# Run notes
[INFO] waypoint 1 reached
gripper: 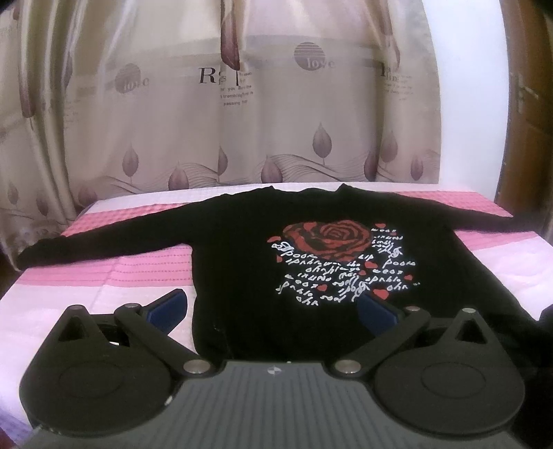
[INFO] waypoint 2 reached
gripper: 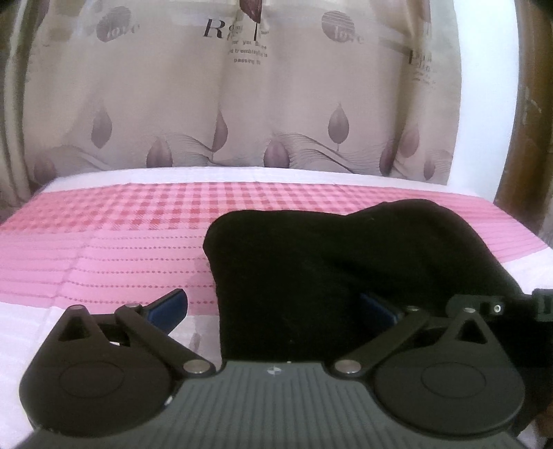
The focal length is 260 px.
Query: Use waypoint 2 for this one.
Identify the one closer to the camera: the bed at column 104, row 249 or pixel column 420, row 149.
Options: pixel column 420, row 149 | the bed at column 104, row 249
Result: the bed at column 104, row 249
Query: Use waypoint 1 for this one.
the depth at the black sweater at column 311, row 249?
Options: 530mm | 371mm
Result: 371mm
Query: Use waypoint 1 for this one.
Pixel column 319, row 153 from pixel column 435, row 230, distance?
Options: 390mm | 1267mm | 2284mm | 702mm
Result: 390mm
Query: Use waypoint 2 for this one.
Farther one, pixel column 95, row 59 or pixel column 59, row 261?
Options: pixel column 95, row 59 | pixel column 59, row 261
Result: pixel column 95, row 59
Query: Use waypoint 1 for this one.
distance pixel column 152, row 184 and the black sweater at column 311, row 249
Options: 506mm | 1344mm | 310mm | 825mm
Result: 506mm
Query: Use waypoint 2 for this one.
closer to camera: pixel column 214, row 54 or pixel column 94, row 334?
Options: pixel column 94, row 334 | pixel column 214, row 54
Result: pixel column 94, row 334
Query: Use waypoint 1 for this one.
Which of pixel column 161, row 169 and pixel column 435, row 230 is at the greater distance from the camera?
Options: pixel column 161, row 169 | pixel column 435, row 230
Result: pixel column 161, row 169
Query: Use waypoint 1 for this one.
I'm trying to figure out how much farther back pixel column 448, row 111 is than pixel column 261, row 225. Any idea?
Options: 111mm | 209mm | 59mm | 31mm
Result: 209mm
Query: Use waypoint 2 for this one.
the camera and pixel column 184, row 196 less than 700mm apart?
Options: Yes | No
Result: Yes
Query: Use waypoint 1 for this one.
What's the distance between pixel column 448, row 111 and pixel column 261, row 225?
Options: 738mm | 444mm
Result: 738mm
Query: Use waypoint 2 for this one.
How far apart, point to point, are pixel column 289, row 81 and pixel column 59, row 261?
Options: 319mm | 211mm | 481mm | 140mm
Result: 481mm
